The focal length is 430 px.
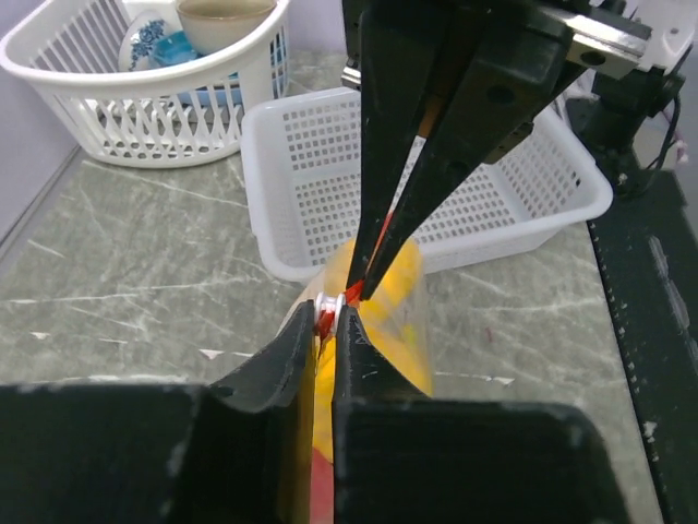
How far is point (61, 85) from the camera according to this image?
469 millimetres

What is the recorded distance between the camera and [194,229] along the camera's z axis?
543mm

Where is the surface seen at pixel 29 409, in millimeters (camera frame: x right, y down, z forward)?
(-25, 11, 33)

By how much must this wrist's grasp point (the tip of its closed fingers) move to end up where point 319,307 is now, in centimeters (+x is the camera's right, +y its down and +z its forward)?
(-0.4, -0.3, -0.4)

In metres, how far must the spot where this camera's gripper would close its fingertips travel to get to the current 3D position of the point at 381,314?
0.07

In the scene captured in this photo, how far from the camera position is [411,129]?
13.2 cm

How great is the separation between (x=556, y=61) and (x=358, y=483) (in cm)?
10.7

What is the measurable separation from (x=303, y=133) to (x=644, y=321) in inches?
17.43

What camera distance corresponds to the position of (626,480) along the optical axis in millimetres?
363

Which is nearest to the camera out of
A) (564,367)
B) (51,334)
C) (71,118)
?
(564,367)

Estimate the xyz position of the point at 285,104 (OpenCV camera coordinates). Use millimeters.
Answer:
(-75, -194, 514)

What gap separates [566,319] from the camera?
0.45m

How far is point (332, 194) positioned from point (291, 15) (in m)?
0.44

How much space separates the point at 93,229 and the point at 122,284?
0.11 meters

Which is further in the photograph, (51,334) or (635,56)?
(51,334)

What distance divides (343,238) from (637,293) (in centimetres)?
33.4

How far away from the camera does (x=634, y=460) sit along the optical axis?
0.37 meters

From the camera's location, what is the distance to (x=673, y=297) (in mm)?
456

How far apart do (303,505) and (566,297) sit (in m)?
0.45

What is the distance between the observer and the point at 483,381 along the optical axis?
418 mm

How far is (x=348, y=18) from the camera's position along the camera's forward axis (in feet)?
0.41

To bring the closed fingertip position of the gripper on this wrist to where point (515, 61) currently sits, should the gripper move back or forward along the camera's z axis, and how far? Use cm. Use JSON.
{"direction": "back", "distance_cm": 4.8}

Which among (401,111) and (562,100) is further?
(562,100)

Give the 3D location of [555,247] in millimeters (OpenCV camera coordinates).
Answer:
(248, -21, 505)

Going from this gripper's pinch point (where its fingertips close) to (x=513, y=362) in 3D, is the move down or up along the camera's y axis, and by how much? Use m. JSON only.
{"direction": "down", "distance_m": 0.081}

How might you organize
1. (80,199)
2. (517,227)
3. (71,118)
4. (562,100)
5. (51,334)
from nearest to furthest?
(517,227) < (51,334) < (71,118) < (80,199) < (562,100)
